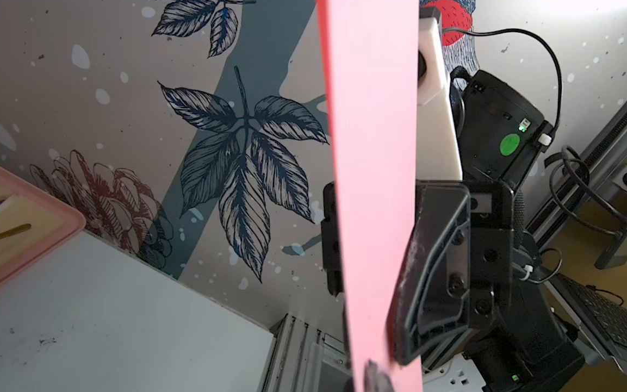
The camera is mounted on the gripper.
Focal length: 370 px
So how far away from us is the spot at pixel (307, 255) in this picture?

Somewhere near 71.9 centimeters.

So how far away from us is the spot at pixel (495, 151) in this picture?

Somewhere near 23.7 centimeters.

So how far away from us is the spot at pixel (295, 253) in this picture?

Somewhere near 72.1 centimeters.

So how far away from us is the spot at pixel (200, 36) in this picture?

Somewhere near 59.6 centimeters.

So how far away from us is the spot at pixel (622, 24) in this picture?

Somewhere near 49.6 centimeters.

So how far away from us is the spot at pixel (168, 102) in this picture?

Somewhere near 64.3 centimeters.

